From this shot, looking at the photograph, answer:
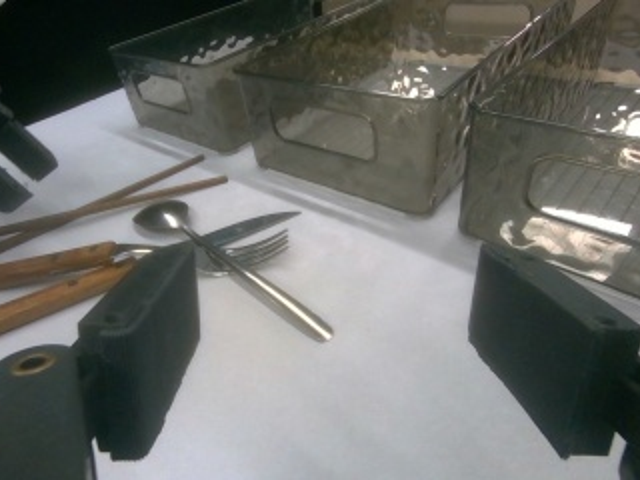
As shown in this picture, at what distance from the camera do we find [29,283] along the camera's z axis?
25.6 cm

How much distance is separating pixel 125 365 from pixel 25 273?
23.7 cm

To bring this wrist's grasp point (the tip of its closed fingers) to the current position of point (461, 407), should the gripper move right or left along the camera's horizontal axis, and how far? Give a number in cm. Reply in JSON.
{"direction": "right", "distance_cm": 5.4}

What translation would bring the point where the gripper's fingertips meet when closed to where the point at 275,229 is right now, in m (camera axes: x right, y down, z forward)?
(-0.032, -0.014, 0.169)

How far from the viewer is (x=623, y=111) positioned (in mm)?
357

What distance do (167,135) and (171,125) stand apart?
0.021 metres

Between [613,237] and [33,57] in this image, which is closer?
[613,237]

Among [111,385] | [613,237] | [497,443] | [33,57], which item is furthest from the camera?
[33,57]

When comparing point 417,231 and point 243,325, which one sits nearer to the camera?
point 243,325

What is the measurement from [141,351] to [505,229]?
0.686ft

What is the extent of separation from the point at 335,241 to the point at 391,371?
9.5 cm

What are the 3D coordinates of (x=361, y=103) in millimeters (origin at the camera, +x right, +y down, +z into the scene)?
(23, -77, 246)

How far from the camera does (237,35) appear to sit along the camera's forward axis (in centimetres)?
50.5

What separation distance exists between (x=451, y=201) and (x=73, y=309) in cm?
23.7

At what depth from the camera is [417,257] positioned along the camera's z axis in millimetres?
247

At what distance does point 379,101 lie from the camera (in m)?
0.240

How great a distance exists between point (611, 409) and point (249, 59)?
336mm

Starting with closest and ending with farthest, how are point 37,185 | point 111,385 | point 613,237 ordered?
point 111,385 → point 613,237 → point 37,185

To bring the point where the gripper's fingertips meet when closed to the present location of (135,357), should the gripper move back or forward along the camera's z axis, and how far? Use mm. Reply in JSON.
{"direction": "back", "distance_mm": 48}

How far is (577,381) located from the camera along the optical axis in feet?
0.236

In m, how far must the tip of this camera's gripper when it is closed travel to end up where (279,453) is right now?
0.095

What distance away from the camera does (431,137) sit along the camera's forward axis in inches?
9.36

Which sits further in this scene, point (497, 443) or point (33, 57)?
point (33, 57)

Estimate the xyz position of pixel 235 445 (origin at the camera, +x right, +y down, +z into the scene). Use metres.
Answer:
(-0.034, 0.082, 0.171)

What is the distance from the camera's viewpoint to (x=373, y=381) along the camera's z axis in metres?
0.189

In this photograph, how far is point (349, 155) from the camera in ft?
0.906

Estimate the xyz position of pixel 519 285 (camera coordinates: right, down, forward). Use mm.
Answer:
(38, 9, 86)
